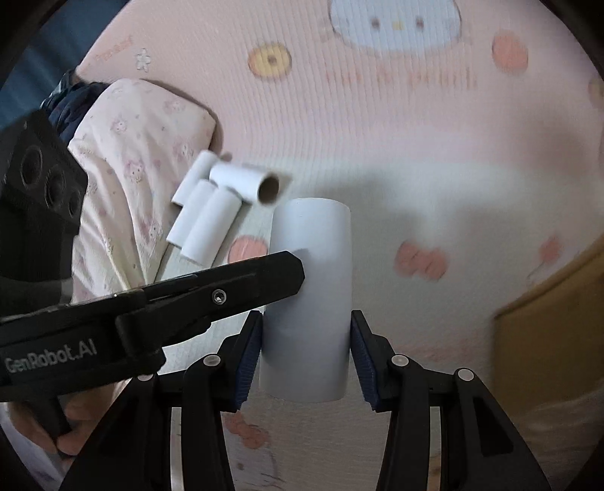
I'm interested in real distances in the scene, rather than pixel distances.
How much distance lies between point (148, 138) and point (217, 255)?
0.755 ft

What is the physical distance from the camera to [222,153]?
1.225ft

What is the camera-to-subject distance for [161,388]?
0.193ft

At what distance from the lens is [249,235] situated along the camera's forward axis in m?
0.284

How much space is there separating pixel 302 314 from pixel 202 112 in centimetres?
38.7

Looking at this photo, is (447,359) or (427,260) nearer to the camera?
(447,359)

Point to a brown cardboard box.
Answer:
[543, 339]

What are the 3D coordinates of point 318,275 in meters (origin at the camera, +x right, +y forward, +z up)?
(0.006, 0.099, -0.009)

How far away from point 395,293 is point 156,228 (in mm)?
320

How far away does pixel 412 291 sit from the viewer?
205 millimetres

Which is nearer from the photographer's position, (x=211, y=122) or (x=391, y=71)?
(x=391, y=71)

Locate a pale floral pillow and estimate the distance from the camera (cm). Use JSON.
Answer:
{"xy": [124, 159], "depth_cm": 25.7}

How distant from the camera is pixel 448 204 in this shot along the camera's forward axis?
22.6cm

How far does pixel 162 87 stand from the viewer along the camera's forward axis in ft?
0.954

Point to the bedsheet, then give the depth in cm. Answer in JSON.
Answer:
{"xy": [377, 124], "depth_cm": 27.8}

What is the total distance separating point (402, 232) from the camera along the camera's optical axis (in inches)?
9.12

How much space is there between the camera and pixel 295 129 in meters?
0.316

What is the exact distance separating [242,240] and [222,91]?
0.866ft

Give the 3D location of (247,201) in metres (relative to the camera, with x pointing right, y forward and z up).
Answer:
(-0.074, 0.292, 0.068)

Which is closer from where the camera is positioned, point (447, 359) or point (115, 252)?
point (447, 359)
